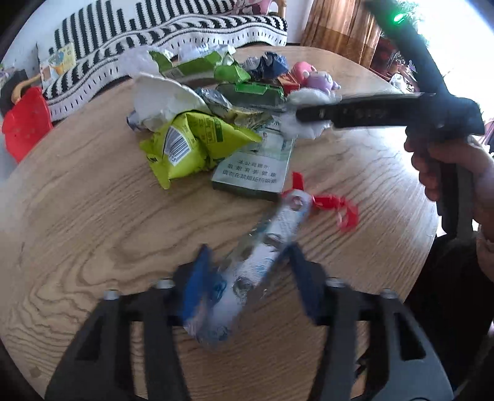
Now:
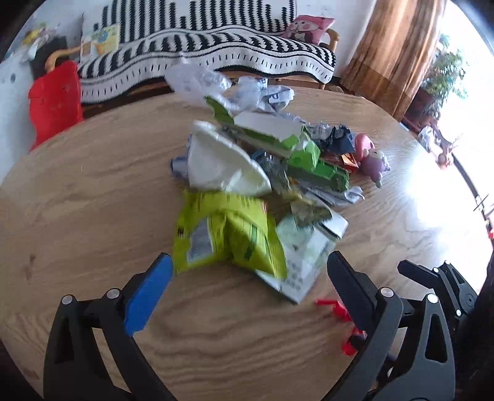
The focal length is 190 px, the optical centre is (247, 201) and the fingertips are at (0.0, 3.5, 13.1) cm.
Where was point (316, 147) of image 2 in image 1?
[244, 71]
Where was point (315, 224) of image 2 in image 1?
[260, 130]
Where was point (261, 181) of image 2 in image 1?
[194, 99]
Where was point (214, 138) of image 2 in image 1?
[150, 77]
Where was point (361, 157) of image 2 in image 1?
[302, 79]
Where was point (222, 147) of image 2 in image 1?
[157, 82]
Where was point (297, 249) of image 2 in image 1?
[257, 151]
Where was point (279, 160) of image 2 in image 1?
[214, 89]
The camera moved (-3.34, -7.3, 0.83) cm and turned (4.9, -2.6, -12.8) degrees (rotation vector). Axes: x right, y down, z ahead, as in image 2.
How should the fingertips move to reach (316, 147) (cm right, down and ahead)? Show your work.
Match in image 1: (244, 71)
Lens distortion: too large to triangulate
Depth by eye ≈ 18.2 cm
Right of the camera ≈ 7.0 cm
Down from the camera ≈ -5.5 cm
Offset = (right, down, depth) - fingertips = (7.0, -5.5, 18.2) - (0.0, 3.5, 13.1) = (7.0, -9.0, 5.1) cm
Would the fingertips close on that exact spot? no
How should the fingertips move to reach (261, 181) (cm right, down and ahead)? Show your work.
Match in image 1: (194, 99)
Lens distortion: too large to triangulate
Depth by eye ≈ 15.7 cm
Right of the camera = (x - centre x) * depth / focal length = (261 - 247) * 15.7 / 190 = 1.2 cm
Down from the camera = (y - centre y) * depth / focal length = (181 - 201) * 15.7 / 190 = -1.7 cm
Offset = (right, down, depth) - fingertips = (1.2, -1.7, 15.7) - (0.0, 3.5, 13.1) = (1.2, -5.2, 2.6) cm
Would the fingertips close on that exact spot? no
